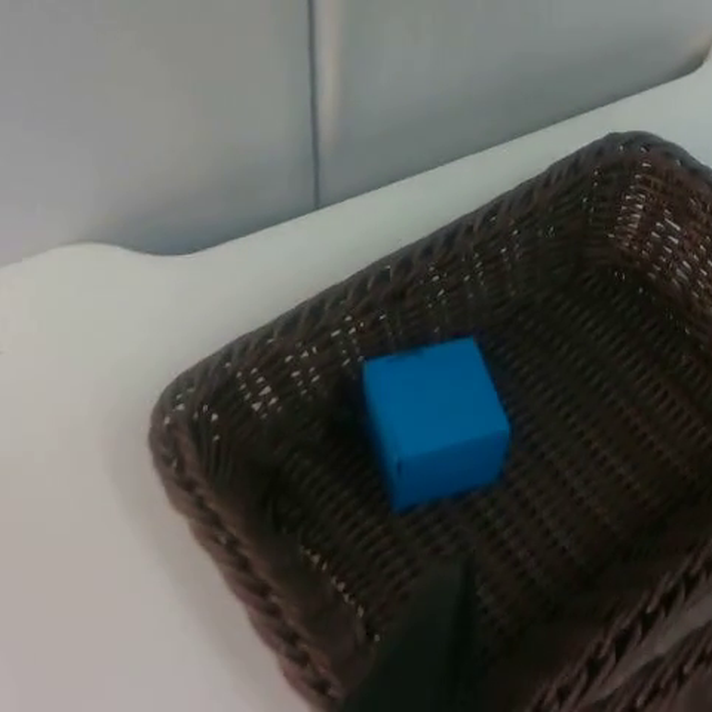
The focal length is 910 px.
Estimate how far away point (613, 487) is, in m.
0.426
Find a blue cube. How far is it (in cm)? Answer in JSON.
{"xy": [435, 408], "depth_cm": 37.3}
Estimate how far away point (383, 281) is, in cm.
39.7
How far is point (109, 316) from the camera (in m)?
0.448
